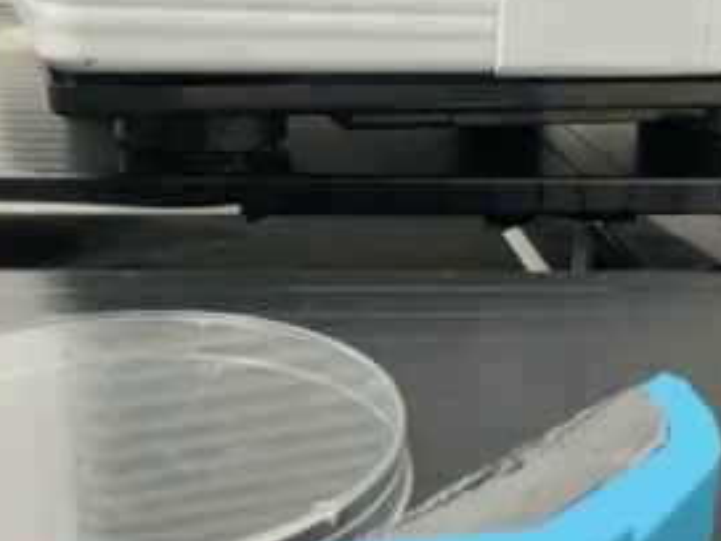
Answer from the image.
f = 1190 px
Seen from the camera, the spot at (x=271, y=216) lies at a depth of 39.7 centimeters.
Seen from the camera, the spot at (x=353, y=78) lies at a depth of 34.4 centimeters.
Seen from the camera, the spot at (x=292, y=67) lies at a depth of 33.1 centimeters.
